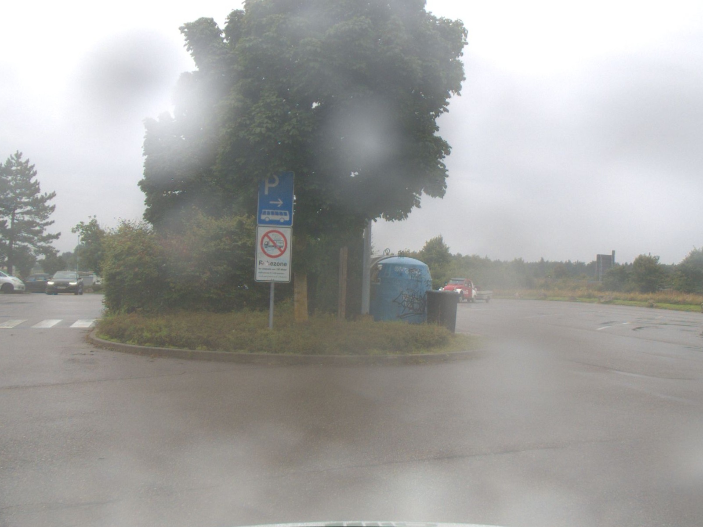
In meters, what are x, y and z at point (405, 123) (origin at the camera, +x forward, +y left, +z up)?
(11.72, -0.89, 2.21)

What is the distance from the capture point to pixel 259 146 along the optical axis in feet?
37.7

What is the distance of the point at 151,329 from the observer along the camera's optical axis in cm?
1216

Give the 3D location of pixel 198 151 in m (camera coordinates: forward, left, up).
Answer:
(21.42, 4.64, 3.23)

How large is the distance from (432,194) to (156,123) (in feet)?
42.8

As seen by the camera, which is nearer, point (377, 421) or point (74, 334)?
point (377, 421)

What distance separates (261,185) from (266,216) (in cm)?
49

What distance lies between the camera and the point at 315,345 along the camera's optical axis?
11154 millimetres

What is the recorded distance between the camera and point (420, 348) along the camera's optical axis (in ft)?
39.8

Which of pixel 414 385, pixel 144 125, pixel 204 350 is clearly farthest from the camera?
pixel 144 125

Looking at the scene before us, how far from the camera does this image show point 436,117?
12.3 meters

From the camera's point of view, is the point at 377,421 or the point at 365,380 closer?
the point at 377,421

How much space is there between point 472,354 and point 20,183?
6408 cm

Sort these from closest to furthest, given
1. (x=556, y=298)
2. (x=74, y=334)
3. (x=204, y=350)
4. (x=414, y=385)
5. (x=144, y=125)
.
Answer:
(x=414, y=385), (x=204, y=350), (x=74, y=334), (x=144, y=125), (x=556, y=298)

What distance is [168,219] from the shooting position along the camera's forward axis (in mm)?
21852

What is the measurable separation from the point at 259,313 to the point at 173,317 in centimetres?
227

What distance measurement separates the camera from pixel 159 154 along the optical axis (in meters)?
22.0

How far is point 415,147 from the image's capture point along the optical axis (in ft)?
37.9

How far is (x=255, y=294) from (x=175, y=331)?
17.0 ft

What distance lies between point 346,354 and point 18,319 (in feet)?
36.4

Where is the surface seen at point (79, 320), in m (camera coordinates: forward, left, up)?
(18.14, 6.99, -1.39)

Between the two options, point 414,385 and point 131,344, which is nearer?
point 414,385

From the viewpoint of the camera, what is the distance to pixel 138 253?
50.4 ft
